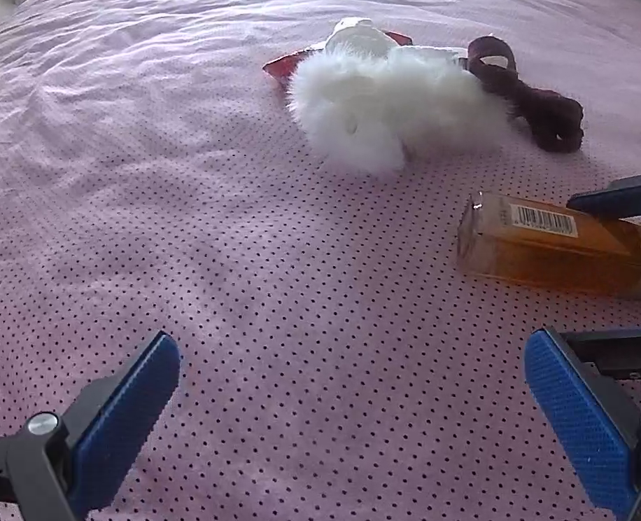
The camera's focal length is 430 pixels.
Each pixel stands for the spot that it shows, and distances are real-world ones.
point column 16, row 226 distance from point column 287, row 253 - 14.9 cm
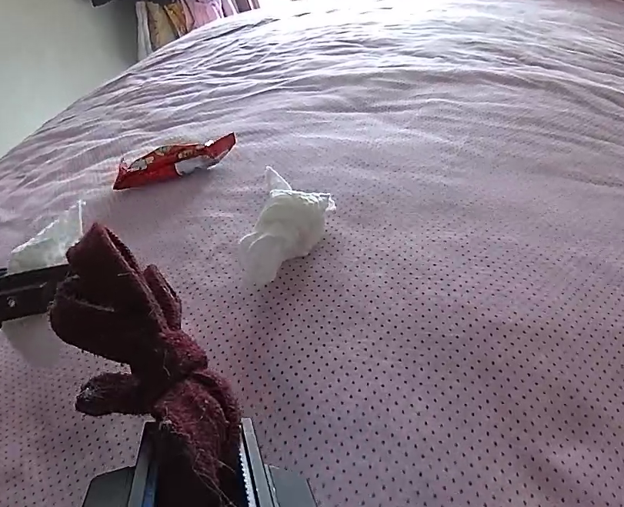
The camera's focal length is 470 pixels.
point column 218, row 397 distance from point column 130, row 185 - 32.7 cm
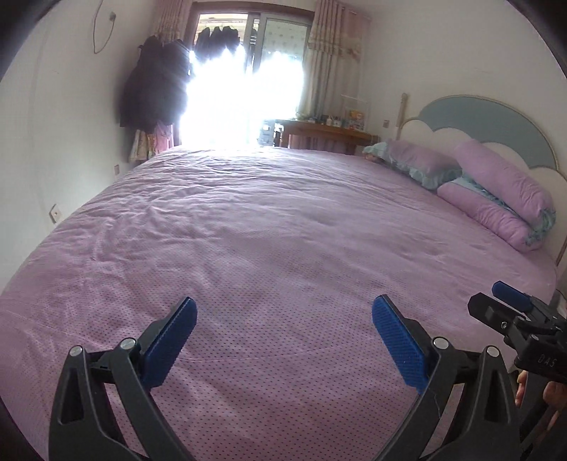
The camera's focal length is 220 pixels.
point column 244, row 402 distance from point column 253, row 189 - 52.1 cm
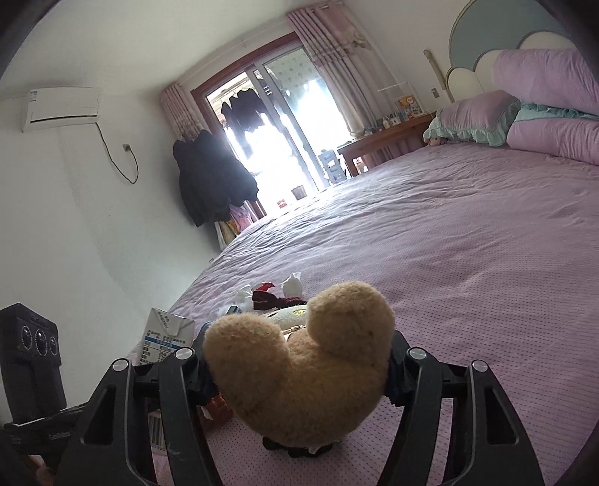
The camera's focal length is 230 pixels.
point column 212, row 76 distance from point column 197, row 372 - 313.5 cm
